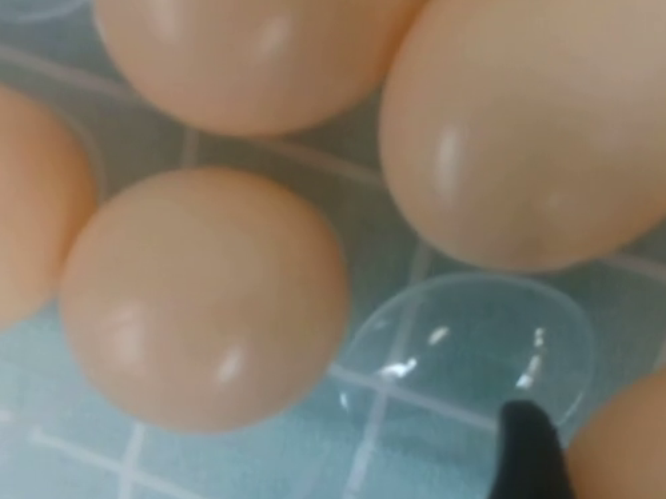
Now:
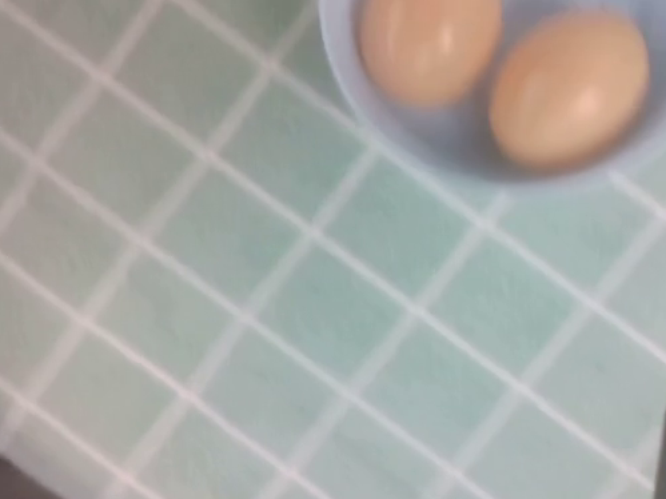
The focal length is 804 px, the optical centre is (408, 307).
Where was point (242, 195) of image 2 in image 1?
out of view
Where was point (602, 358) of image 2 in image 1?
out of view
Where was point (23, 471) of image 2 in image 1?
out of view
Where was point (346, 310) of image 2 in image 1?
out of view
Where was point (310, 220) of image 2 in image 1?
out of view
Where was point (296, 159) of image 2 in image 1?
out of view
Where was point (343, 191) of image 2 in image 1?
out of view
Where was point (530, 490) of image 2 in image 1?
out of view
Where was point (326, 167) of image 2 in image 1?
out of view
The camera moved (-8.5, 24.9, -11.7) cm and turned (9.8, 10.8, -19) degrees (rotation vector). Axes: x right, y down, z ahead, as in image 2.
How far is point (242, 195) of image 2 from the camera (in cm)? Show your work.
Same point in image 1: out of view, so can't triangulate
Depth by eye ≈ 29.3 cm
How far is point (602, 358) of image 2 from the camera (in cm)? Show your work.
Same point in image 1: out of view, so can't triangulate
Depth by eye ≈ 28.5 cm
